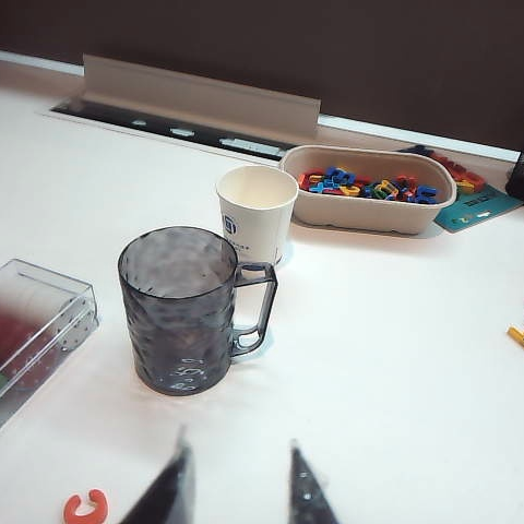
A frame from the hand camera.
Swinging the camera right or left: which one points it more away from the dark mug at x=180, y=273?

Right.

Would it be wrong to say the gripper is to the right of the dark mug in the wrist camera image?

No.

